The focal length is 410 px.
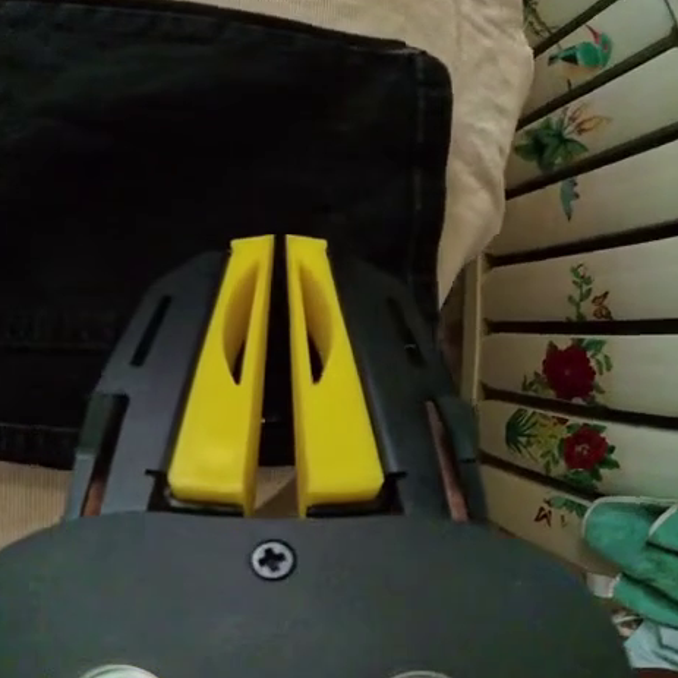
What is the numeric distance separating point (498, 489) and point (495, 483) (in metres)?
0.014

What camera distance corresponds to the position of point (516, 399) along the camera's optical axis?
75.5 cm

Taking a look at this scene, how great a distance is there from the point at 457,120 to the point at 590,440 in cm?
58.5

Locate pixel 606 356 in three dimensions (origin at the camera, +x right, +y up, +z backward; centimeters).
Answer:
(41.8, -4.7, -57.9)

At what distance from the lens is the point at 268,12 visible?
6.64 inches

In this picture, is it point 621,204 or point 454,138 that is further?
point 621,204

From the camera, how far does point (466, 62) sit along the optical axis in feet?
0.744

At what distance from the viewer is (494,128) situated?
235 mm

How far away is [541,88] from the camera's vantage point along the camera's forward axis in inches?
25.26

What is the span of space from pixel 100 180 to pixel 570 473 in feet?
2.467

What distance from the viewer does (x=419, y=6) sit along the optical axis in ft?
0.690

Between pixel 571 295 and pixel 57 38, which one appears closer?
pixel 57 38

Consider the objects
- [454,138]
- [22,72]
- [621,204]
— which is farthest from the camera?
[621,204]

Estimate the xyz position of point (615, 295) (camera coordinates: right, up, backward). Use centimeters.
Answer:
(43.1, 4.4, -56.3)

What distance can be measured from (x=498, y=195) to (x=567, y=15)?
2.173ft

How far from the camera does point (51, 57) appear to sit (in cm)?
12.1

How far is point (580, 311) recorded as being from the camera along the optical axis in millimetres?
626

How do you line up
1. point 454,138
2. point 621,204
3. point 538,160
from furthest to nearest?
point 538,160
point 621,204
point 454,138

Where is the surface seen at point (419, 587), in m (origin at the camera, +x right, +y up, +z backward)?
(0.012, -0.035, -0.053)

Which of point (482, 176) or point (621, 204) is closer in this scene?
point (482, 176)

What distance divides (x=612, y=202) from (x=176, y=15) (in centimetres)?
66.3

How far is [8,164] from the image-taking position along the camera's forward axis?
121 millimetres

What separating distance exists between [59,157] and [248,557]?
164 mm
